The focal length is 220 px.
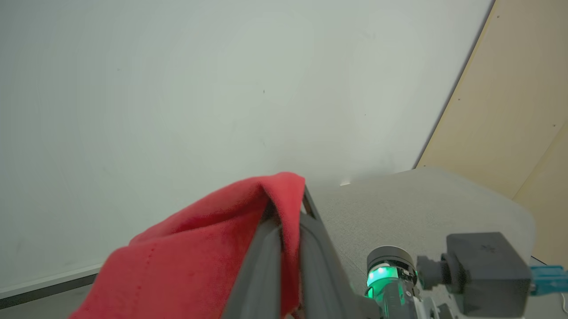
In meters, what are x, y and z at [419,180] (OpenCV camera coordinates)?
(0.560, 0.049, 0.884)

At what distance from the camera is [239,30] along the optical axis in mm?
559

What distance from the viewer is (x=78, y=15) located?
0.383 m

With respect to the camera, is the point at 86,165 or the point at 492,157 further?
the point at 492,157

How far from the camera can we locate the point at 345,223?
23.09 inches

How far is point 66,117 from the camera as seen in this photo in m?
0.437

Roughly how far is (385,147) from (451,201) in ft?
1.883

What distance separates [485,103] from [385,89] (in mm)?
568

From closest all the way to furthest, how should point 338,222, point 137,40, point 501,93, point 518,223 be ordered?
point 137,40 < point 338,222 < point 518,223 < point 501,93

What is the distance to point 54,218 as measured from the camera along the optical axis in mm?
497

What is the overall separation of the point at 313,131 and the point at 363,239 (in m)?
0.473

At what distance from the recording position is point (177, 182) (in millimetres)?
642

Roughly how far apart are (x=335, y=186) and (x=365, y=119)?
369 millimetres

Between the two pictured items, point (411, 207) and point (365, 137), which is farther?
point (365, 137)

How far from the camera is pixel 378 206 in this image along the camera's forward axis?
67.0cm

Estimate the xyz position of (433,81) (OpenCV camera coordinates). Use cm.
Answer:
(85.5, -50.4, 121.2)

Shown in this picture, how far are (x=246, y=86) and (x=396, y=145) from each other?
1.084 meters

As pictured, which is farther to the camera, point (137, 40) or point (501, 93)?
point (501, 93)

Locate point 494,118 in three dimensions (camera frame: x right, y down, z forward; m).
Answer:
(1.074, -0.257, 1.058)

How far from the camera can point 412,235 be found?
0.562 metres

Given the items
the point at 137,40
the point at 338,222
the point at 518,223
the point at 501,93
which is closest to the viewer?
the point at 137,40

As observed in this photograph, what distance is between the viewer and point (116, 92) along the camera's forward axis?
469 mm

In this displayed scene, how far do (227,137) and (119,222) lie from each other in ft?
1.275
